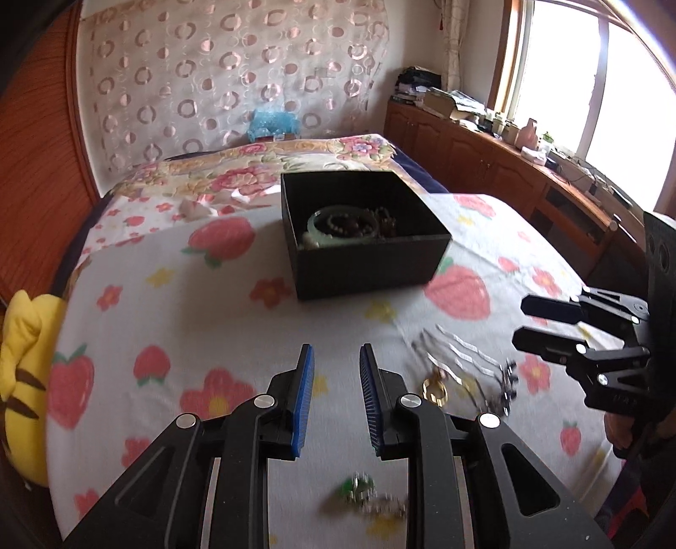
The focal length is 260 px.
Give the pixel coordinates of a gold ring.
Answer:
(435, 389)

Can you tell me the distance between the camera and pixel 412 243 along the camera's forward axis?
0.188 metres

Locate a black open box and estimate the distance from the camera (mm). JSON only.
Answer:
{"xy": [368, 266], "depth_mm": 195}

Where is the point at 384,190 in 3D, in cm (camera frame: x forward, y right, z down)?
(28.3, 5.4, -11.2)

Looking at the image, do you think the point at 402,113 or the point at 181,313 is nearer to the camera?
the point at 181,313

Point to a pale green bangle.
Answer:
(321, 224)

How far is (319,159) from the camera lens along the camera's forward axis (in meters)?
1.095

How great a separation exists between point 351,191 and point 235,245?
0.138 m

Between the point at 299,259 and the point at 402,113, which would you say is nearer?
the point at 299,259

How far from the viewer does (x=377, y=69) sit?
59.53 inches

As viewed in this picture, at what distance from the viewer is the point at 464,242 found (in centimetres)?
29.2

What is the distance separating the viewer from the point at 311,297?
0.673 feet

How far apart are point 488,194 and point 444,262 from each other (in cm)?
135.3

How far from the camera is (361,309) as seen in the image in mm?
209

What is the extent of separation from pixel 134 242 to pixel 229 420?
0.964 ft

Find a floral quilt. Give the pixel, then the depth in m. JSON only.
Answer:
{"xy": [237, 173], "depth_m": 0.968}

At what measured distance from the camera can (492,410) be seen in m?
0.154

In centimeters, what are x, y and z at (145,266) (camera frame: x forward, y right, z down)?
(21.8, -20.1, -2.2)

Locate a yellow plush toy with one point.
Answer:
(25, 359)

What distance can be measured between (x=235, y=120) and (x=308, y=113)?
1.848ft

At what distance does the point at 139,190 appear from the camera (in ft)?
2.560

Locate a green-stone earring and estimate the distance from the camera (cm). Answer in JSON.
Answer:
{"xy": [359, 490], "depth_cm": 11.7}

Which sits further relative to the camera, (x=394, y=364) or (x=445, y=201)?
(x=445, y=201)
